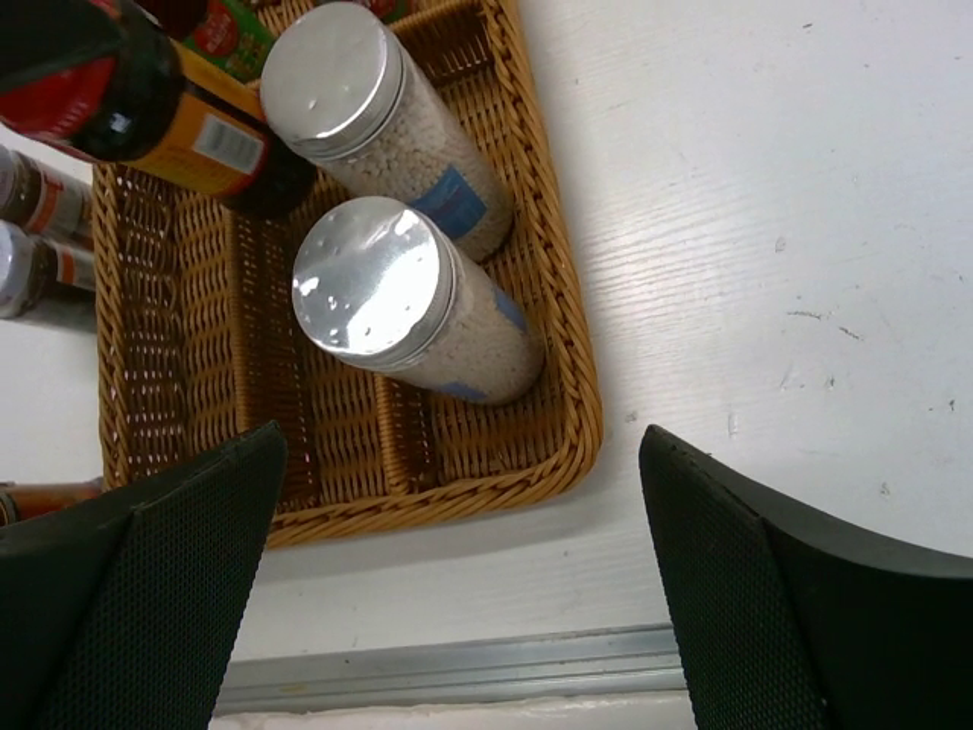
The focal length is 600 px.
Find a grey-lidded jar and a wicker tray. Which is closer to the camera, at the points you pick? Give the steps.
Grey-lidded jar: at (386, 295), depth ≈ 19.5 cm
Wicker tray: at (207, 358), depth ≈ 40.7 cm
Depths: 19.5 < 40.7
Answer: grey-lidded jar
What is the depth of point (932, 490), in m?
0.276
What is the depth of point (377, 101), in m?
0.213
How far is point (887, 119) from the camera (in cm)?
30.3
